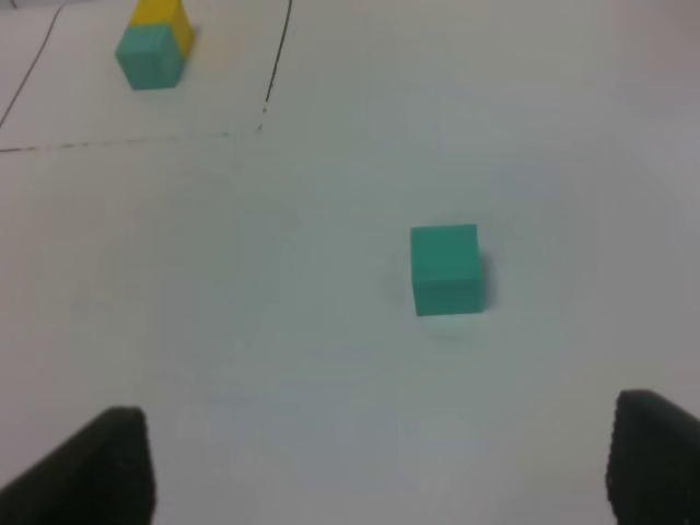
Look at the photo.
(1) In a horizontally flipped copy of this image, which side of the yellow block located at 149,16 would the teal block located at 445,259 be on, left or right?
Solution: left
(2) Someone named the side of the teal block located at 445,259 that the yellow block located at 149,16 is on and got it wrong. Which side did they name, right or left?
Solution: right
(3) If paint floods the photo upward from the bottom, does the yellow block located at 149,16 stay clear of it longer than the teal block located at 445,259?
Solution: yes
